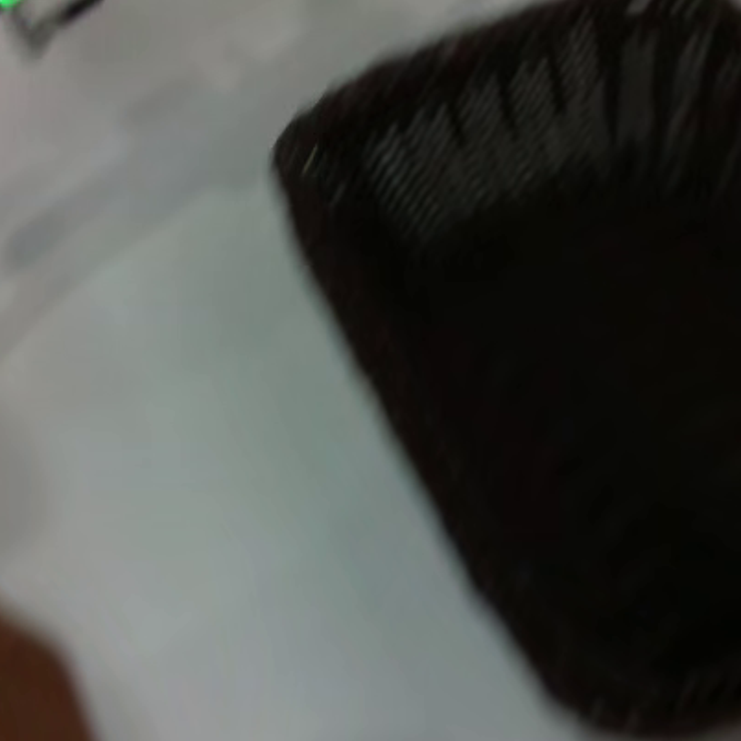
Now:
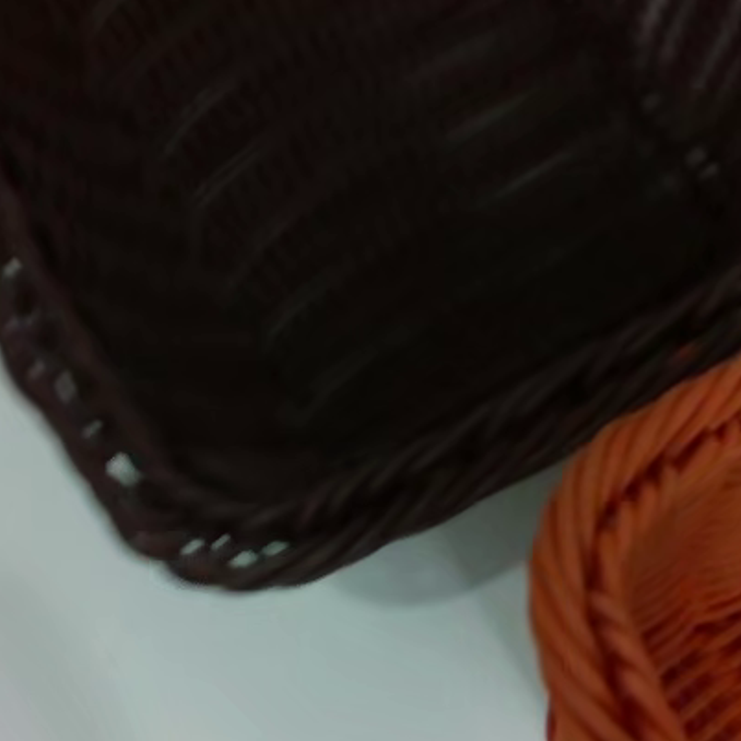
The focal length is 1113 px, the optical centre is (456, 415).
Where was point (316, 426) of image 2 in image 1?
[663, 656]
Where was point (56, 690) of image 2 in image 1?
out of view
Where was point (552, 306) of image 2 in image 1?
out of view
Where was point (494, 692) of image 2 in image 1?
out of view
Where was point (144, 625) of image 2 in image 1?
out of view
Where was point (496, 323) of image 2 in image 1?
out of view
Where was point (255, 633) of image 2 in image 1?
out of view
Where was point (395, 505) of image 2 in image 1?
out of view
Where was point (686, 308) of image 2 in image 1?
out of view
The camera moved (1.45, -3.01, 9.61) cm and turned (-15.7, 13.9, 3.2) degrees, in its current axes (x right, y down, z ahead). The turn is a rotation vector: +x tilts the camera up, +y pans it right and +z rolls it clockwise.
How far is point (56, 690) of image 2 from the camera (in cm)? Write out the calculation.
Match in image 1: out of view, so can't triangulate
Estimated depth ≈ 28.3 cm
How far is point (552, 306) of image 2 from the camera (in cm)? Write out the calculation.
Match in image 1: out of view, so can't triangulate
Estimated depth ≈ 31.6 cm
